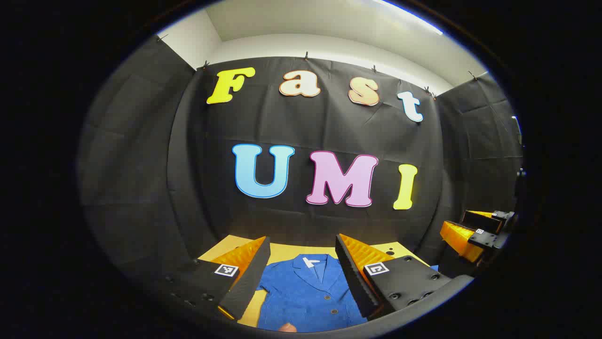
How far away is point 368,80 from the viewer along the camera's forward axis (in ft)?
2.48

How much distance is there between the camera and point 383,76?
30.42 inches

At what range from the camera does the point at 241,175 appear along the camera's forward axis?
0.77 m

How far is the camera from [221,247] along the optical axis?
657mm

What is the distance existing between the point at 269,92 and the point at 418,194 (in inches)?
46.18

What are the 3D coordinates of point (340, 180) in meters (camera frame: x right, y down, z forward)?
(0.209, 0.040, 0.755)

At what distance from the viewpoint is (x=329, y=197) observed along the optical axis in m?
0.79

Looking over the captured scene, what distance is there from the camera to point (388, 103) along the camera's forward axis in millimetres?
757

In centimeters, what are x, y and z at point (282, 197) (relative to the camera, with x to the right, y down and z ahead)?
(-9.0, 14.1, 78.9)

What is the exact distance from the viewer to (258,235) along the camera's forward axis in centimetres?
82.3

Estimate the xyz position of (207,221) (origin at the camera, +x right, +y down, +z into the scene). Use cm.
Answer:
(-63.0, 37.4, 84.1)

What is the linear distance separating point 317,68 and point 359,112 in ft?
1.45

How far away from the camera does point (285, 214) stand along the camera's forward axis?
80.2cm

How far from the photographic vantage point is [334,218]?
0.80 m

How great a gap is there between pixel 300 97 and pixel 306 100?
0.04 metres

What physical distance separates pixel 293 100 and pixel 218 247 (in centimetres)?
102.2

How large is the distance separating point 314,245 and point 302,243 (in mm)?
73

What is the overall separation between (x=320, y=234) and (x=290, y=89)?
974mm
